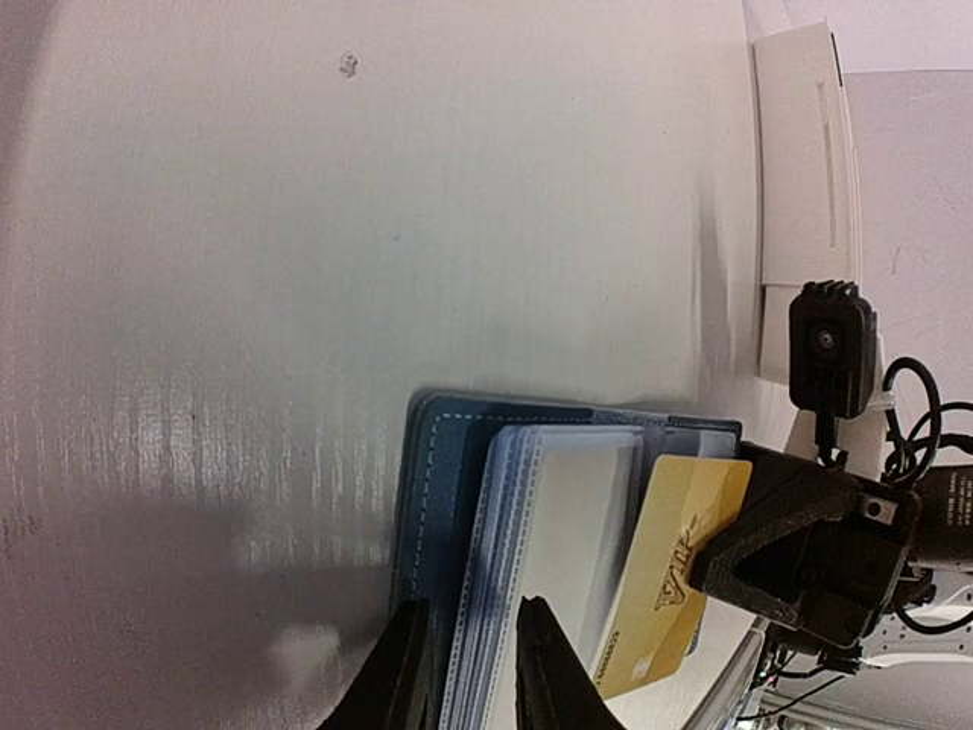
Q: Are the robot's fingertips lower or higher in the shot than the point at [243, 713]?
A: higher
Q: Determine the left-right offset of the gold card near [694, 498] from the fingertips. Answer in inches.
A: 2.6 right
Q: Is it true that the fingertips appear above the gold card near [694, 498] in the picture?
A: no
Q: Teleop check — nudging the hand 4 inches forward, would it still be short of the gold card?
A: no
